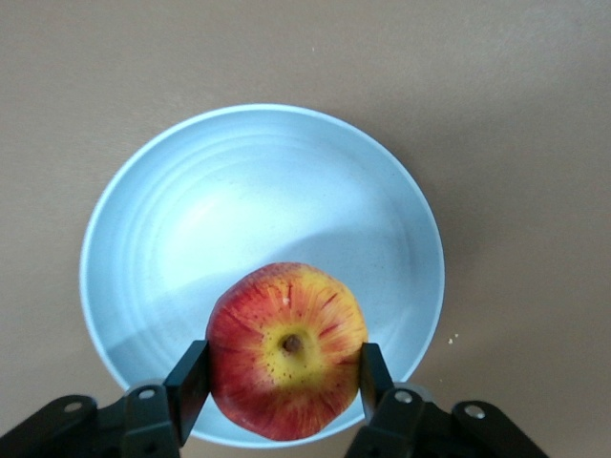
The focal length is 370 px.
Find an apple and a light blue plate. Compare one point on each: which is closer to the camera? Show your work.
Apple: pixel (287, 331), depth ~ 14.0 cm
Light blue plate: pixel (242, 188), depth ~ 21.4 cm
Depths: 14.0 < 21.4
Closer: apple
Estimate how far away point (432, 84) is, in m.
0.21
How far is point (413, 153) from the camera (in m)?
0.22
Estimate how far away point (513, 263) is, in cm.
23.9
